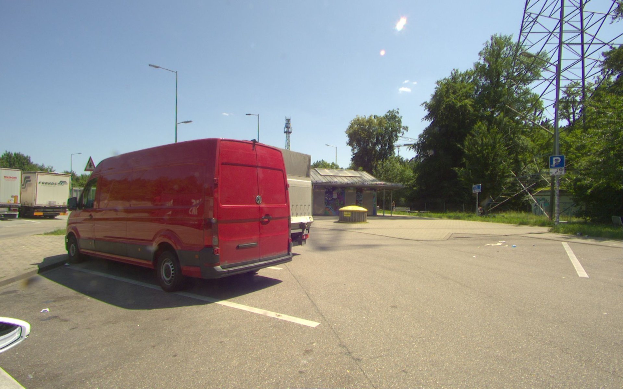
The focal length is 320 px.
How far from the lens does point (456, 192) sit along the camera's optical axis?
48679 mm

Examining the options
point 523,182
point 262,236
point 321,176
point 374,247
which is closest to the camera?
point 262,236

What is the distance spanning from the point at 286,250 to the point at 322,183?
21.4m

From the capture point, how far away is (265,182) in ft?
18.7

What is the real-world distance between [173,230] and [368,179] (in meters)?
26.5

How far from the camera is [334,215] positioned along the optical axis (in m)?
28.0

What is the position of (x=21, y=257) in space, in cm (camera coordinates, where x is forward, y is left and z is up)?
(816, 743, -140)

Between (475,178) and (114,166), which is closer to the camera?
(114,166)

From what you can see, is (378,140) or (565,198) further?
(378,140)

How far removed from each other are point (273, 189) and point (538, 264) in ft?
21.9

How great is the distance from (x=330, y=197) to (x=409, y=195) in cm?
2997

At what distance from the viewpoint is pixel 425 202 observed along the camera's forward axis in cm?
5723

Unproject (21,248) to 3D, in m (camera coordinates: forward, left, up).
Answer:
(9.59, 8.72, -1.38)

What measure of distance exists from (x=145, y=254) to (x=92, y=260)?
12.5 feet

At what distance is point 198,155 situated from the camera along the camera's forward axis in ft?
17.0

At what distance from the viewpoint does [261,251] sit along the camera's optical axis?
18.1ft

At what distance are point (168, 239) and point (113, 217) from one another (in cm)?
219

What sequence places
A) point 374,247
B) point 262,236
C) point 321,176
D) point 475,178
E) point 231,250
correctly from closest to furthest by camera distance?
point 231,250
point 262,236
point 374,247
point 321,176
point 475,178

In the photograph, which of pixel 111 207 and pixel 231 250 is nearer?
pixel 231 250

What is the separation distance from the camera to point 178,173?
5443 millimetres

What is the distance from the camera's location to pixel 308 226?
31.2 ft

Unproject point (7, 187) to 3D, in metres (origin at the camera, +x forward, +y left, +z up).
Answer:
(24.85, 23.72, 0.96)

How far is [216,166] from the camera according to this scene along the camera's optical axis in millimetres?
4962
